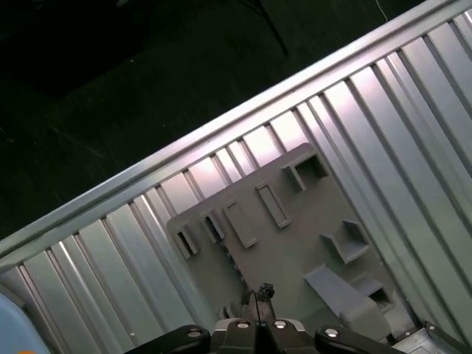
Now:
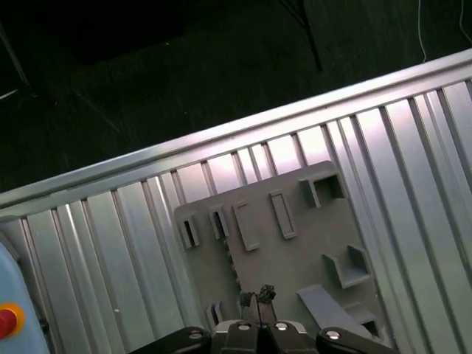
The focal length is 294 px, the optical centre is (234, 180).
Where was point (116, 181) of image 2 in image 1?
[103, 208]
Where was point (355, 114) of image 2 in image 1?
[322, 92]
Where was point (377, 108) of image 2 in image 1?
[342, 81]
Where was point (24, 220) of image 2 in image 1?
[22, 267]
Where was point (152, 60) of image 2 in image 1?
[120, 80]
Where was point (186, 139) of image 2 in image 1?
[164, 151]
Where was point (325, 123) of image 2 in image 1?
[295, 107]
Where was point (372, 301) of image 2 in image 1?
[377, 269]
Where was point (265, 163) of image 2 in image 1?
[245, 158]
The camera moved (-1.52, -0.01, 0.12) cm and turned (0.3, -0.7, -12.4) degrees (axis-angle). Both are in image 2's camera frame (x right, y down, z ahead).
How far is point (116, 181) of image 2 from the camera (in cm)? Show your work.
Same point in image 1: (103, 208)
Lens distortion: small
Without the rotation = (103, 208) rotated by (-0.3, 0.7, 12.4) degrees = (104, 181)
Disparity in x = 104 − 116 = -12 px
Pixels from centre = 104 − 234 = -130 px
Depth = (focal length × move right − pixels from centre × move ahead) / disparity = (294 × (-1.52) − (-130) × 0.12) / (-12) = (-446.88 − (-15.6)) / (-12) = -431.28 / (-12) = 35.9 cm
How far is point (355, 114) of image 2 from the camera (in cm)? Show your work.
Same point in image 1: (322, 92)
Lens distortion: small
Without the rotation = (322, 92) rotated by (-0.3, 0.7, 12.4) degrees = (343, 115)
Disparity in x = 343 − 355 = -12 px
Pixels from centre = 343 − 234 = 109 px
Depth = (focal length × move right − pixels from centre × move ahead) / disparity = (294 × (-1.52) − 109 × 0.12) / (-12) = (-446.88 − 13.08) / (-12) = -459.96 / (-12) = 38.3 cm
